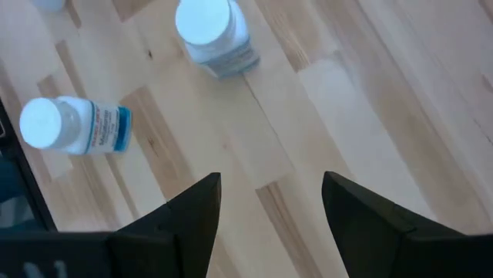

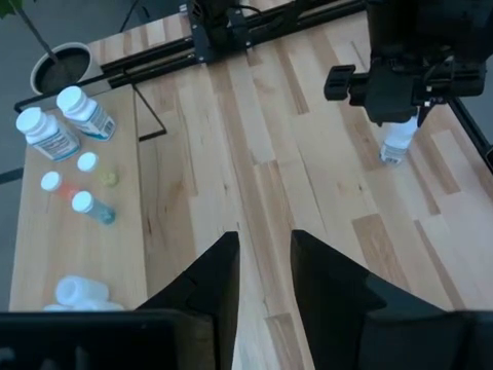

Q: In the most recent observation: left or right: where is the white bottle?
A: left
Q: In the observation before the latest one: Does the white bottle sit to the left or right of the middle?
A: left
